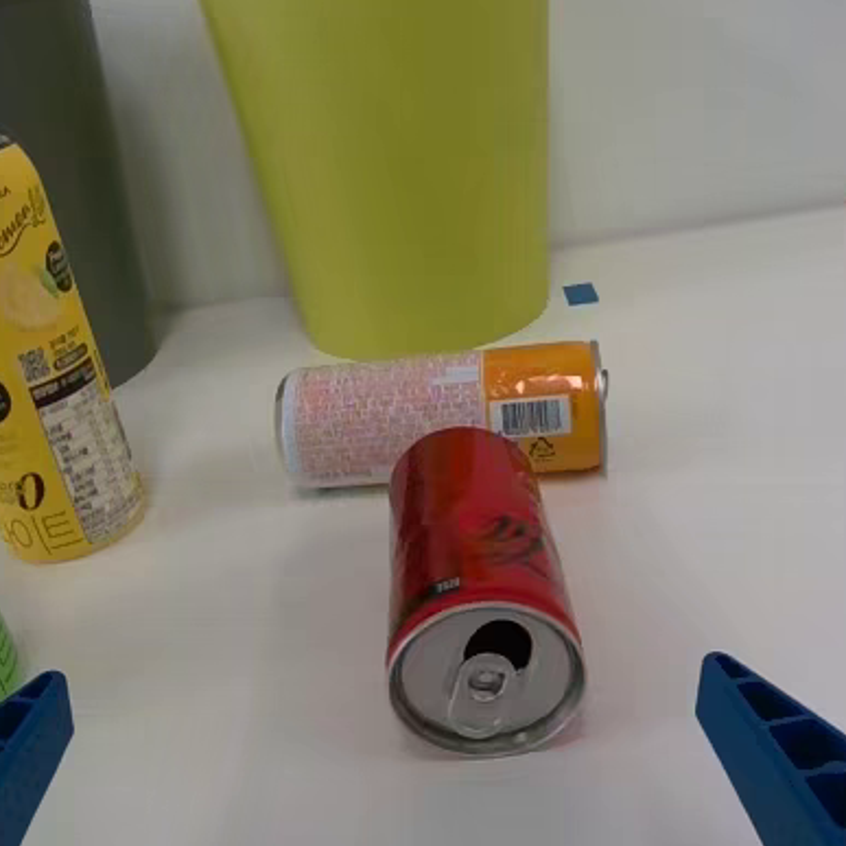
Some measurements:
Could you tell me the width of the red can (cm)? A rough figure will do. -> Maybe 5 cm.
